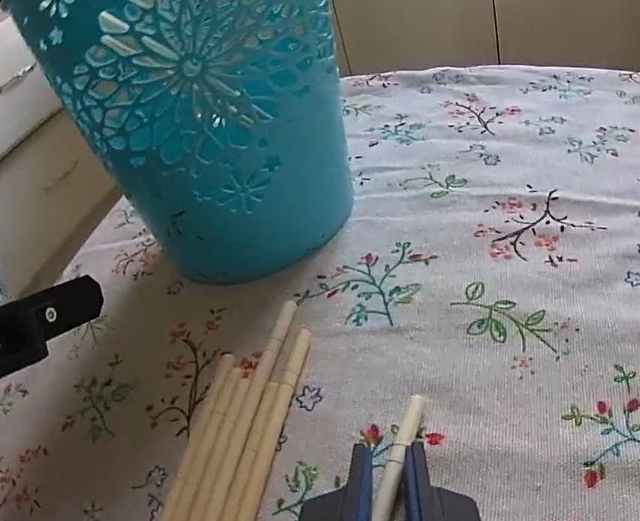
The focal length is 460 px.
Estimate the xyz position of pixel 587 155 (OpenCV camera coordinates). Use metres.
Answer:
(0.137, -0.061, 0.211)

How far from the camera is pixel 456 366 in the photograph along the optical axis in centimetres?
14.1

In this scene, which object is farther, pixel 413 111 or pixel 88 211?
pixel 88 211

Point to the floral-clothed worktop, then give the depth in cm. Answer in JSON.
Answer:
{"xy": [616, 265], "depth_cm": 15.2}

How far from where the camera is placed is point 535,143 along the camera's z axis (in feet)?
0.757

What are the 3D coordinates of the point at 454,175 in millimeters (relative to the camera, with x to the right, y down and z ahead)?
(66, -44, 224)

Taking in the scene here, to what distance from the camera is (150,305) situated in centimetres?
21.5

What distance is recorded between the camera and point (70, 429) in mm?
170

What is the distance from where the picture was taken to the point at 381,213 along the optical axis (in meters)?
0.215

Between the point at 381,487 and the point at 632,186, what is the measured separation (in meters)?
0.181

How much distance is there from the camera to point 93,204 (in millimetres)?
1326

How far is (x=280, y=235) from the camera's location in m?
0.195

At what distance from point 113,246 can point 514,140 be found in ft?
0.797

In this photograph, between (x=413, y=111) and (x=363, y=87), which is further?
(x=363, y=87)

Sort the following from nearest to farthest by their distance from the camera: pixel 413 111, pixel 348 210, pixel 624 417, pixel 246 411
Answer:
pixel 624 417
pixel 246 411
pixel 348 210
pixel 413 111

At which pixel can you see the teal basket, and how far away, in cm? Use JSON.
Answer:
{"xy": [210, 122], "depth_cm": 15.4}

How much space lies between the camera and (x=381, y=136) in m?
0.276

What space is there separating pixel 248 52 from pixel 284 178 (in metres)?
0.054

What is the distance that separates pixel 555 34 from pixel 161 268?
0.967m
